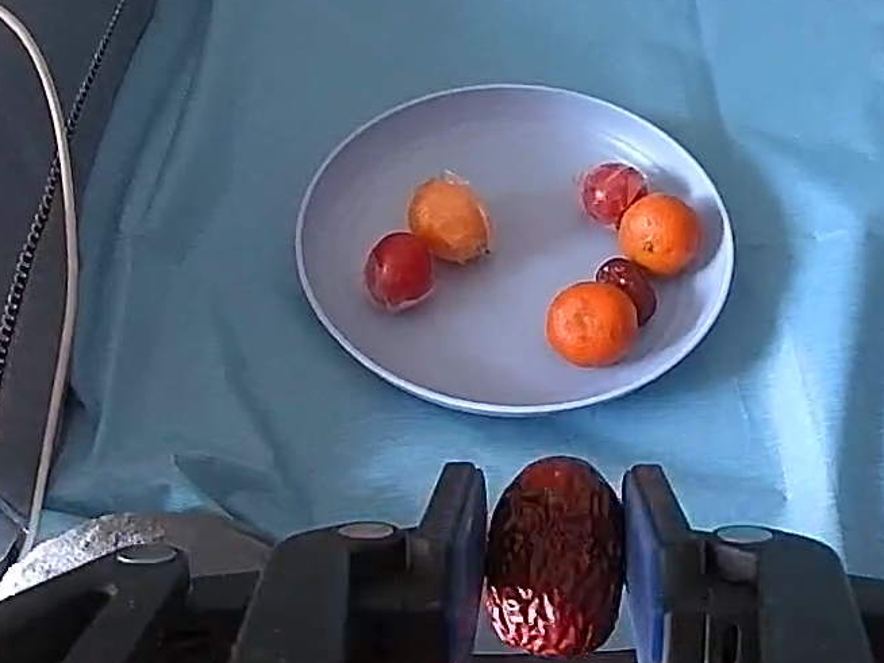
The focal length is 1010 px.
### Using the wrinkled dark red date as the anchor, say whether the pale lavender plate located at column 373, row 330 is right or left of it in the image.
left

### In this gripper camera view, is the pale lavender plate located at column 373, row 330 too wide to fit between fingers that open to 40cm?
Nope.

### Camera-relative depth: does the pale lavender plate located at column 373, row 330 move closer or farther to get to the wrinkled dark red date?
closer

